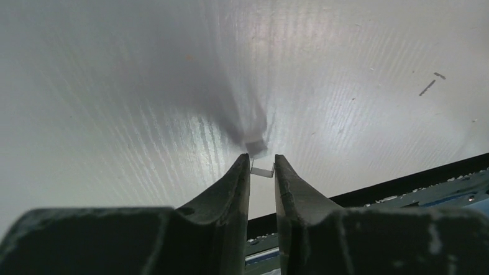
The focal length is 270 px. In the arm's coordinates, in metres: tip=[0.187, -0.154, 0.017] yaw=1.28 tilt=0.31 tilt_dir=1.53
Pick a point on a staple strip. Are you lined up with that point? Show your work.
Staple strip: at (261, 172)
Going straight down, the gripper lands at: (256, 145)
Gap right in the picture ≈ 0.003 m
Gap up in the picture ≈ -0.030 m
Picture right, in the arm's axes = (cos(yaw), sin(yaw)) = (cos(1.28), sin(1.28)) = (0.287, 0.958)
Picture up, in the arm's axes = (-sin(yaw), cos(yaw)) = (-0.958, 0.287)
Move = gap right × picture right + gap up × picture up = 0.003 × (0.287, 0.958) + (-0.030) × (-0.958, 0.287) = (0.030, -0.006) m
Goal = tip + move = (0.187, -0.154) + (0.030, -0.006) = (0.217, -0.160) m
Length of the move = √(0.030² + (-0.006)²) = 0.031 m
Lined up (within 0.02 m)? 0.031 ≥ 0.02, so no
